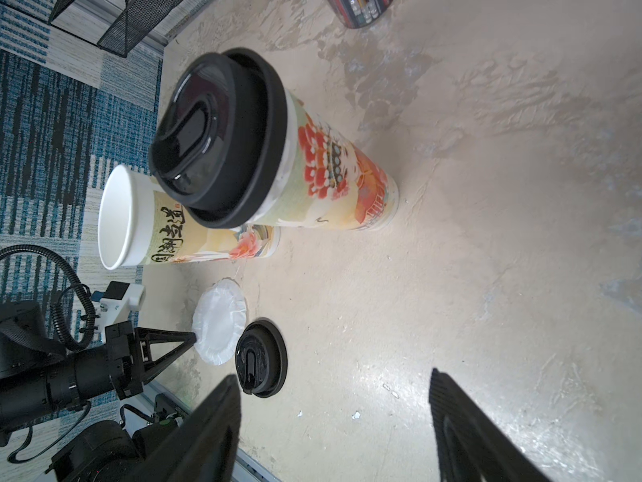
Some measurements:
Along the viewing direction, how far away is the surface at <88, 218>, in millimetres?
Looks like 640 mm.
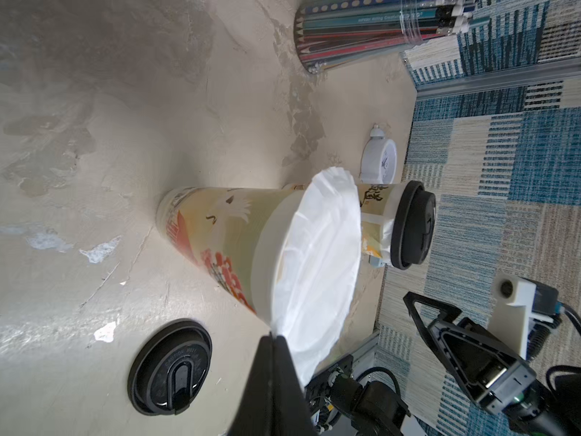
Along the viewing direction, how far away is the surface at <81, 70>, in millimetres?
Looks like 168 mm.
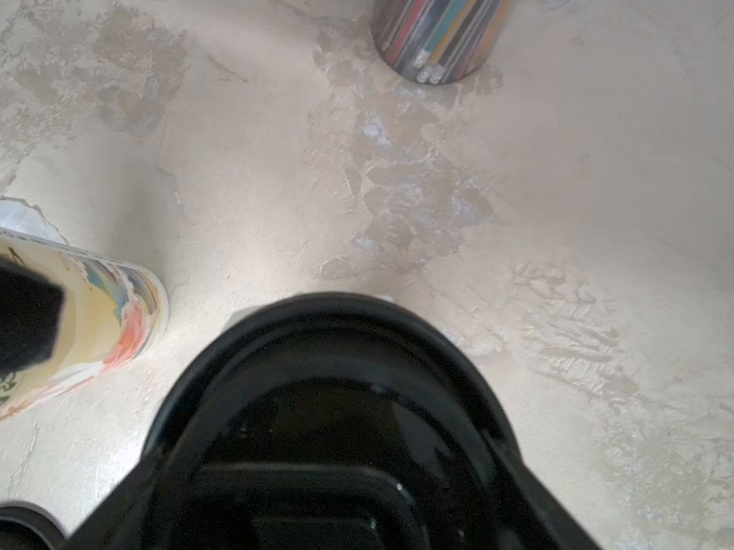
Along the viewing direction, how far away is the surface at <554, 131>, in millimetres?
Looks like 281 mm.
